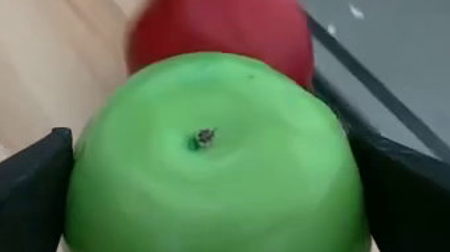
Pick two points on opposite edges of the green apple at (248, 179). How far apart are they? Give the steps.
Real span ~ 6.1 cm
Opposite edges: (69, 179), (360, 179)
Span in pixels = 360 - 69 = 291 px
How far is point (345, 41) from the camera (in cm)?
157.2
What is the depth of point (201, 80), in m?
0.10
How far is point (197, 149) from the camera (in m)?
0.09
